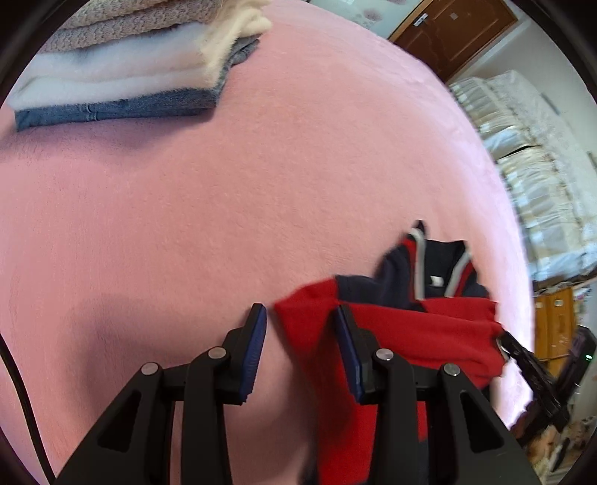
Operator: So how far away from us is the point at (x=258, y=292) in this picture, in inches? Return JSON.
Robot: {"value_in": 5.1}
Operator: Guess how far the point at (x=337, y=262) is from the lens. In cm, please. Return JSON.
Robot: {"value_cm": 15.7}
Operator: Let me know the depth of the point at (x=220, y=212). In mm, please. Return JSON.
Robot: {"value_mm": 138}
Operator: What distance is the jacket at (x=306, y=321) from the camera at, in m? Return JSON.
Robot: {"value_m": 0.123}
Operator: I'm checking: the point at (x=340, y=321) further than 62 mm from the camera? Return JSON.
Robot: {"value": true}
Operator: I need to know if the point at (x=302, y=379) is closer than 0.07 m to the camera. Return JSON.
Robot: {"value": false}
